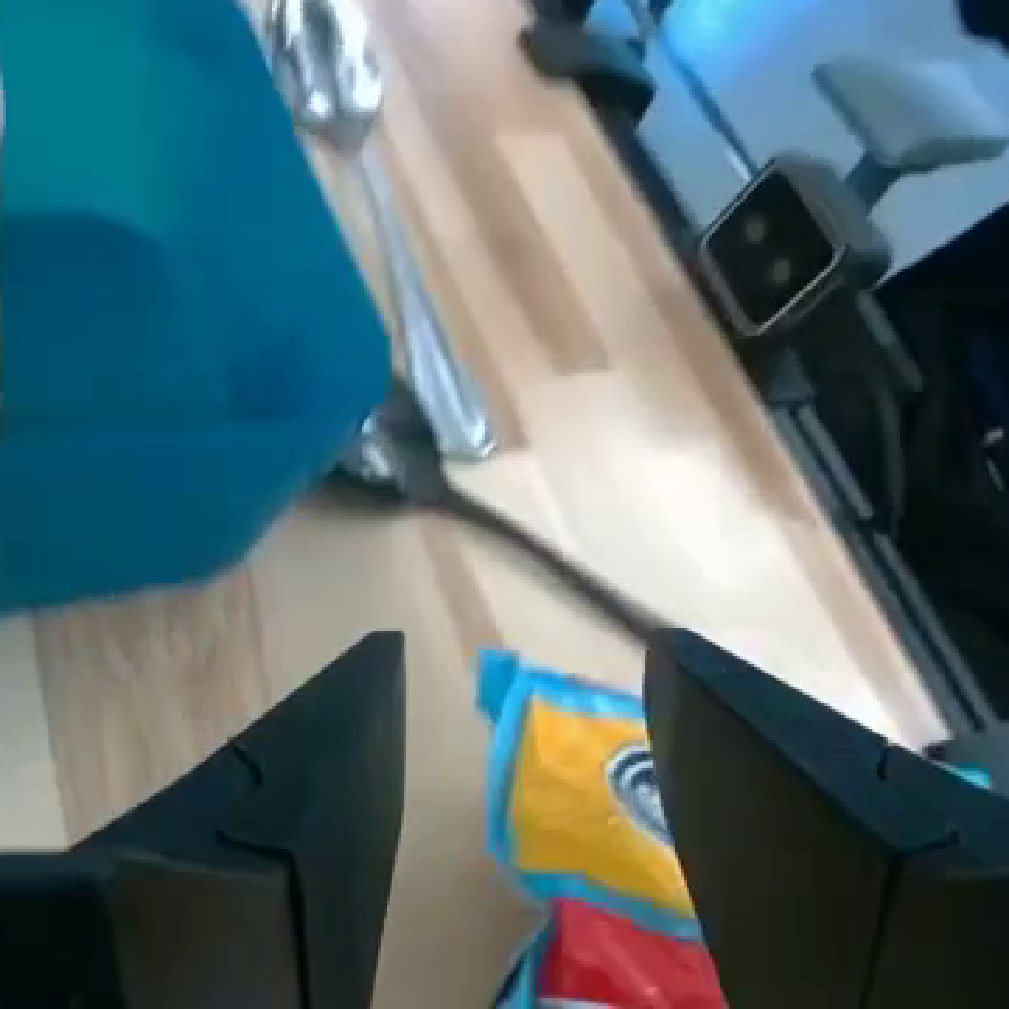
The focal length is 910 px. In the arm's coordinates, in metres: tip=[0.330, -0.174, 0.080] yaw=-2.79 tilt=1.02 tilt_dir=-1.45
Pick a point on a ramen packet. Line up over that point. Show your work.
Ramen packet: at (578, 831)
Spot straight below the gripper: (349, 865)
Error right in the picture ~ 0.029 m
Error up in the picture ~ -0.002 m
Picture right, in the arm's axes = (cos(yaw), sin(yaw)) = (cos(-2.79), sin(-2.79)) = (-0.939, -0.344)
Picture up, in the arm's axes = (-sin(yaw), cos(yaw)) = (0.344, -0.939)
Move = error right * picture right + error up * picture up = 0.029 * (-0.939, -0.344) + (-0.002) * (0.344, -0.939) = (-0.028, -0.008) m
New position = tip + move = (0.330, -0.174) + (-0.028, -0.008) = (0.302, -0.182) m
Length of the move = sqrt((-0.028)**2 + (-0.008)**2) = 0.029 m
Lined up already (within 0.02 m)? 0.029 >= 0.02, so no
